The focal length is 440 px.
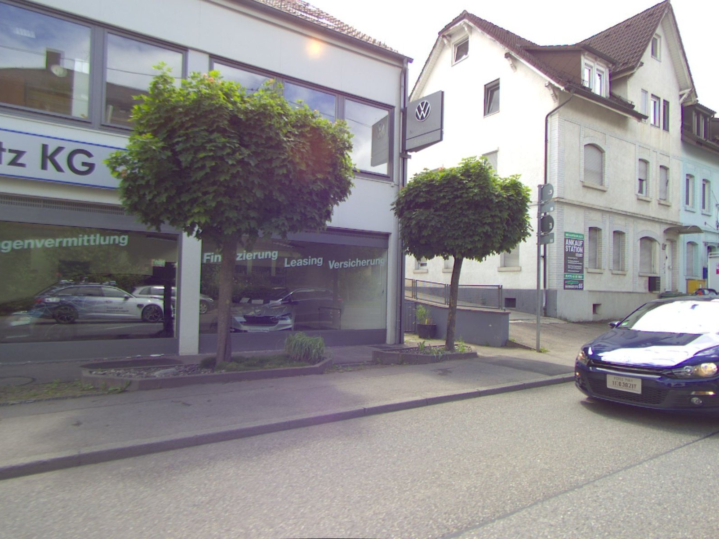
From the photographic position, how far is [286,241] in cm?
1733

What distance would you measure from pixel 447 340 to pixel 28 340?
804cm

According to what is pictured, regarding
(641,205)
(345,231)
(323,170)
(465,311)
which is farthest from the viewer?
(641,205)

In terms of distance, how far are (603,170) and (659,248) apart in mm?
5395

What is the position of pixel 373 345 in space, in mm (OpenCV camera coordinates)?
(270, 1515, 9180)

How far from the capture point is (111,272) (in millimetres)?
22224

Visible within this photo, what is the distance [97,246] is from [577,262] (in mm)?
16572

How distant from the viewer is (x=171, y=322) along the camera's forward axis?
9.17 metres

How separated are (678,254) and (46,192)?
80.5 ft

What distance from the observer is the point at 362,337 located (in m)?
10.8

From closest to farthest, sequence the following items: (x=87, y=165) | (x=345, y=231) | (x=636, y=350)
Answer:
(x=636, y=350)
(x=87, y=165)
(x=345, y=231)

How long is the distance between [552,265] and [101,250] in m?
15.0

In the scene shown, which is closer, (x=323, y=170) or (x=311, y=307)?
(x=323, y=170)

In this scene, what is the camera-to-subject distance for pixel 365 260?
12.7 metres

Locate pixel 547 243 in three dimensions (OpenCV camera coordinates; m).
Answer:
(6.66, -0.90, 16.17)

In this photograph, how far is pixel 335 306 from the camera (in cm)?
1396

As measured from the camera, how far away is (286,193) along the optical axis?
6373 mm

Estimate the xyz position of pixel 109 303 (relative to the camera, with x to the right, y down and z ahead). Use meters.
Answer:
(-9.44, 1.23, 16.20)

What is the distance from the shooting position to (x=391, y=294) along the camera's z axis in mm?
11841

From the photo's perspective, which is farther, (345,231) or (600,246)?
(600,246)

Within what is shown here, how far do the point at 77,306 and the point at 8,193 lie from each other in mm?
9668

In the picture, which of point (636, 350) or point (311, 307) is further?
point (311, 307)

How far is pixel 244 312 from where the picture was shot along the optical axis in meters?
10.8
